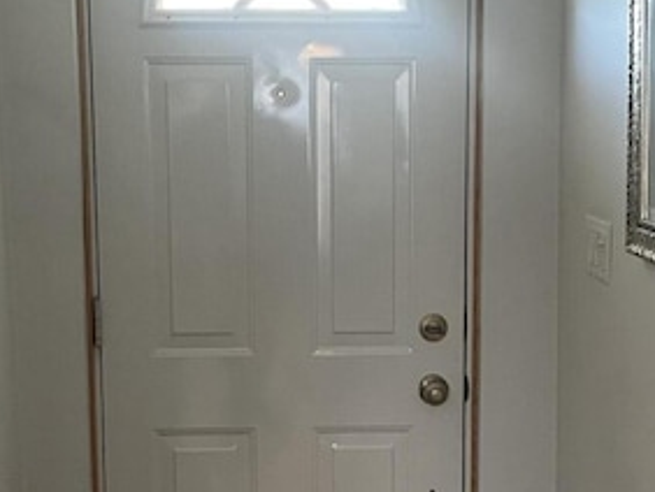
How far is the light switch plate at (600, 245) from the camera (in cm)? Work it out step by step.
Edges: (598, 217), (598, 281)
Physical span ≈ 12.0 cm
Apparent span = 281 - 217 = 64 px
Focal length ≈ 1360 px
Depth = focal length * physical span / apparent span = 1360 * 12.0 / 64 = 255.0 cm
